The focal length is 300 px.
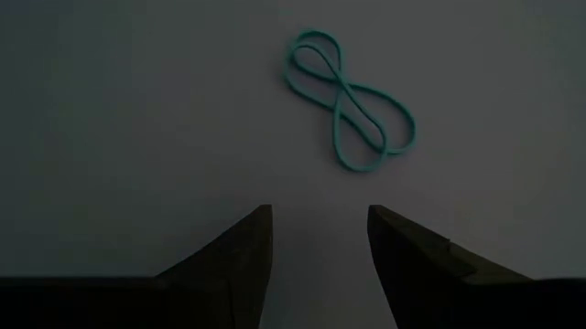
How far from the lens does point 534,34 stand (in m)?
0.175

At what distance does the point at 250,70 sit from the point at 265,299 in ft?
0.312

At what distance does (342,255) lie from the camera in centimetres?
12.2

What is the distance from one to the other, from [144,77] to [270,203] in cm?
7.3

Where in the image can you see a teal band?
[349,100]

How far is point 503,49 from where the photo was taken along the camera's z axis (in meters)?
0.167

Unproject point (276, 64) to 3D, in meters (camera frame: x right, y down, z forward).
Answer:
(-0.009, -0.046, 0.135)

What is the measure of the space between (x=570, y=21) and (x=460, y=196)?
0.483 ft

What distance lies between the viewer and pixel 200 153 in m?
0.119

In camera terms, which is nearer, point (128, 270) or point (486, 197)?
point (128, 270)

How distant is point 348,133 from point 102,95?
4.04 inches

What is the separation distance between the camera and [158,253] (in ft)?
0.355

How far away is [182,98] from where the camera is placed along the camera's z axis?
12.3cm

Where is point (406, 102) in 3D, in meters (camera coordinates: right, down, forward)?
(0.054, -0.031, 0.145)

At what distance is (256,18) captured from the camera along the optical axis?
0.454ft

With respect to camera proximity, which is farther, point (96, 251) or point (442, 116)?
point (442, 116)

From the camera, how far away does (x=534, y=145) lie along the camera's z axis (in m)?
0.156

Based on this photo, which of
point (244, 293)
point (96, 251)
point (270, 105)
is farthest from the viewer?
point (270, 105)
